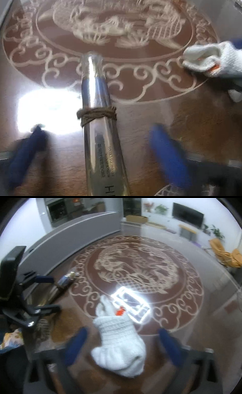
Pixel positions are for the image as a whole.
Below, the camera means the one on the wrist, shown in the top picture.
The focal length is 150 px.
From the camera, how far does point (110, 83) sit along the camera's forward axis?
0.466 feet

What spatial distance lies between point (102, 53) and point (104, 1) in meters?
0.128

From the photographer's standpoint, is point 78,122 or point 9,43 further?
point 9,43

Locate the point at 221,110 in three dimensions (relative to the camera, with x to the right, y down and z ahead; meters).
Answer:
(0.113, 0.017, 0.145)

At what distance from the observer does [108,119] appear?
0.364ft

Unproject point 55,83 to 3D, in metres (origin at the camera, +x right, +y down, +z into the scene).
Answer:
(-0.061, -0.013, 0.134)

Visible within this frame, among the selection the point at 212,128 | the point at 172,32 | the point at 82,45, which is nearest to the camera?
the point at 212,128

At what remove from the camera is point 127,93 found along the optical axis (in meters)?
0.139

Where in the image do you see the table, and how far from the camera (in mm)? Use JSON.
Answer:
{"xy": [188, 118], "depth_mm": 136}

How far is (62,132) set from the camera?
0.377 ft

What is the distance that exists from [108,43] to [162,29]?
85mm

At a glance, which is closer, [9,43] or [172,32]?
[9,43]

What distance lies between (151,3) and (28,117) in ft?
0.853

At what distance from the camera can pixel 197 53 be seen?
0.468ft

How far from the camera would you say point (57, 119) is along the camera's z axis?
4.69 inches

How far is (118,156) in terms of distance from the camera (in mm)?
102

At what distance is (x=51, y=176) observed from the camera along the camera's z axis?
0.319ft

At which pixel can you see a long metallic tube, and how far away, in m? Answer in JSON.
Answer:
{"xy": [101, 130], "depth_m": 0.106}

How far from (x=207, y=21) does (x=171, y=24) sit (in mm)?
103
